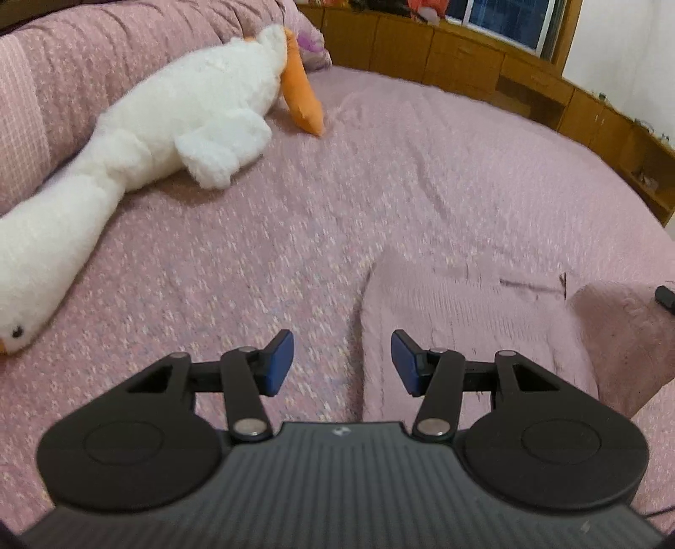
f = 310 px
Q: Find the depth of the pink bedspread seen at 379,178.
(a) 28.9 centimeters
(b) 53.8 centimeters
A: (b) 53.8 centimeters
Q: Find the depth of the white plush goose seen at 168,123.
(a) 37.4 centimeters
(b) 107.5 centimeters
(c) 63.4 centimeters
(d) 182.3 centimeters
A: (a) 37.4 centimeters
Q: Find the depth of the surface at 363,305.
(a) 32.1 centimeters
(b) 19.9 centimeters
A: (a) 32.1 centimeters
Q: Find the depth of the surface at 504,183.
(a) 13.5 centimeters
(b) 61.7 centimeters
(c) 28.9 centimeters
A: (b) 61.7 centimeters
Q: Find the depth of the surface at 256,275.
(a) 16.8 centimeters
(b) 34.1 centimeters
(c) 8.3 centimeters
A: (b) 34.1 centimeters
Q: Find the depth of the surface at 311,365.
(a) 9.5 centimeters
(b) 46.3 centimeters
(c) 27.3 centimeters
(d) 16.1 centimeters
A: (c) 27.3 centimeters
